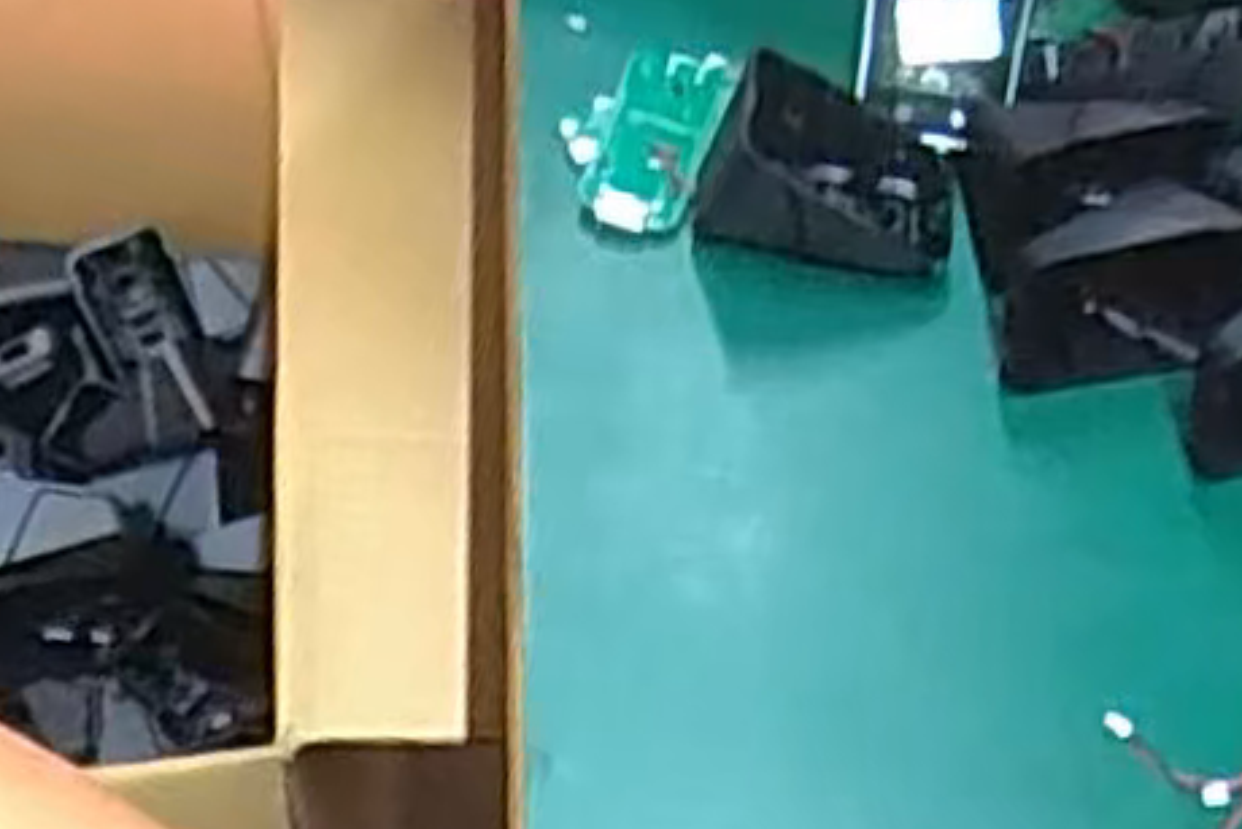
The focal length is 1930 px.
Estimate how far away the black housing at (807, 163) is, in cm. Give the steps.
Endpoints: (699, 172), (954, 226)
Actual size ~ 7.1 cm
Size in the image = sqrt((954 - 699)**2 + (226 - 172)**2) = 261 px
Distance = focal length * actual size / size in the image = 1930 * 7.1 / 261 = 52.5 cm
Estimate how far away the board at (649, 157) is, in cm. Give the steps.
Endpoints: (649, 49), (649, 241)
Actual size ~ 5.4 cm
Size in the image = 241 - 49 = 192 px
Distance = focal length * actual size / size in the image = 1930 * 5.4 / 192 = 54.3 cm
